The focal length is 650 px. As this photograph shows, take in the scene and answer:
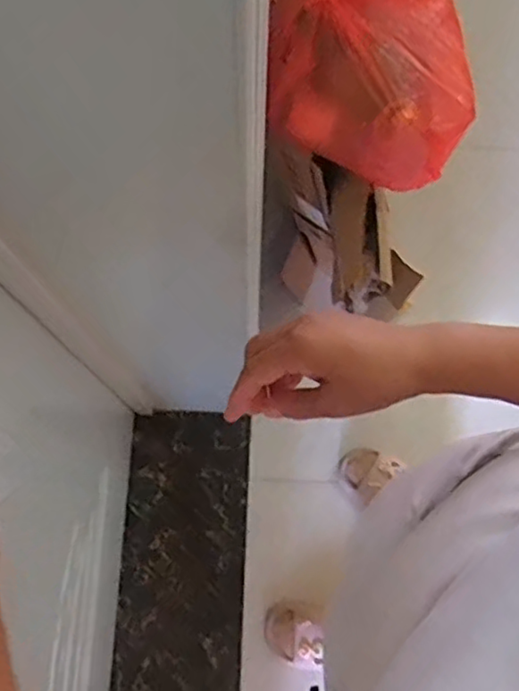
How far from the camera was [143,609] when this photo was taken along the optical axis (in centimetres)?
125.9

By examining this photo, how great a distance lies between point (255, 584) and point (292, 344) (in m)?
0.996

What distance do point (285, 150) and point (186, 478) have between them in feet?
2.285

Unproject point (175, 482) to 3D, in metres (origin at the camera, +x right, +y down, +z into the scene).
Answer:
(-0.169, 0.277, 1.324)

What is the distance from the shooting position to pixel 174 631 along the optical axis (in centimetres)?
125.8

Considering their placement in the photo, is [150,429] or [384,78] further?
[150,429]

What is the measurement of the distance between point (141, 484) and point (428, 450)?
0.576m

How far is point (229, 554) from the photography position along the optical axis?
1.305 m

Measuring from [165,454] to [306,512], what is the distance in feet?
1.016

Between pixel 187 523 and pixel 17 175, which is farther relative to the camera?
pixel 187 523

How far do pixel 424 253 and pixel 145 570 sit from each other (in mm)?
1243

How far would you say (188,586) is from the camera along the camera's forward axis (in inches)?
50.40

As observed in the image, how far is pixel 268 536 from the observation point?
1.314 meters

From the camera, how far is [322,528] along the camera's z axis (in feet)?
4.307

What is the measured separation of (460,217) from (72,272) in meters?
1.372

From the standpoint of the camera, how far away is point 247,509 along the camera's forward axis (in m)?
1.325

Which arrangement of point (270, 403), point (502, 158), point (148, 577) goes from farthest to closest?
point (502, 158) → point (148, 577) → point (270, 403)

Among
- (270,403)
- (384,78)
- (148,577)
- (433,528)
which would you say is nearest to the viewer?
(433,528)

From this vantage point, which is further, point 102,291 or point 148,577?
point 148,577

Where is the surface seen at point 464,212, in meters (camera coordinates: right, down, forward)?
(0.613, -0.400, 1.899)

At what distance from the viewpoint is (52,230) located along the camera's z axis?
0.841 meters

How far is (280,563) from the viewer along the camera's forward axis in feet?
4.273

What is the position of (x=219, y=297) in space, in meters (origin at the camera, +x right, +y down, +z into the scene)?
(-0.053, -0.063, 0.846)
